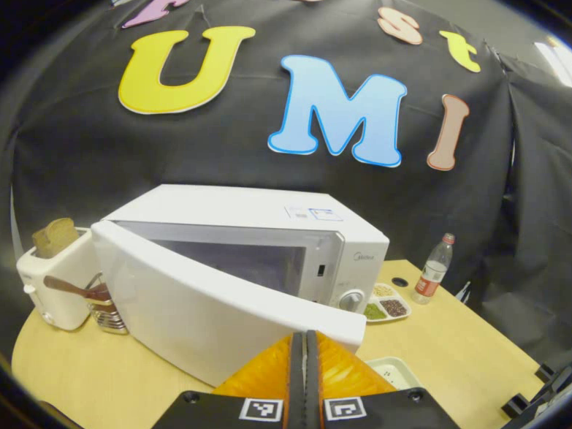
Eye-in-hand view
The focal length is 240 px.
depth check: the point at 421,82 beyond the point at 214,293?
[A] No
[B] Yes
[B]
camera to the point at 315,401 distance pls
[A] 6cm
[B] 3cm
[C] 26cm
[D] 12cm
[A]
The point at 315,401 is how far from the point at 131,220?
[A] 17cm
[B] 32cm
[B]
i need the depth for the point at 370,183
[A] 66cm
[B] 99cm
[A]
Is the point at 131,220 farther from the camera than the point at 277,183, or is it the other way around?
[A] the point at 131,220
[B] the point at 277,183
[B]
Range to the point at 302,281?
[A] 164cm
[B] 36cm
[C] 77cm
[B]
